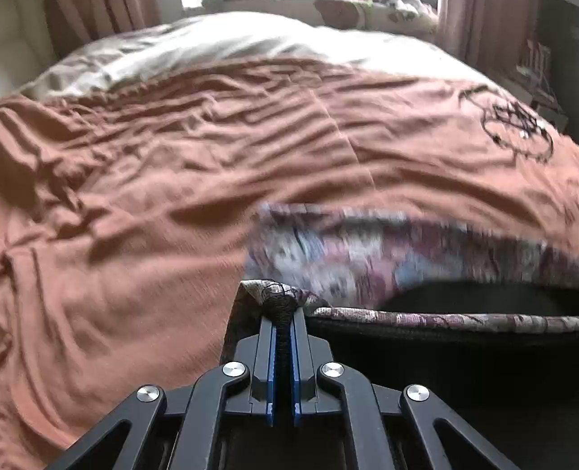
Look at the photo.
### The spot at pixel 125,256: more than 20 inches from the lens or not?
No.

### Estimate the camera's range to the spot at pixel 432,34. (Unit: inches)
37.3 inches or so.

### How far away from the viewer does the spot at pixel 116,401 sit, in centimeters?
It's about 13.4 centimeters away.

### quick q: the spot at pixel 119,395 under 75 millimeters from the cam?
No.

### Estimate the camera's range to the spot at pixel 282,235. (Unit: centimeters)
Maybe 21.2 centimeters.

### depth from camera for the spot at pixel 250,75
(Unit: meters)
Around 0.436 meters.

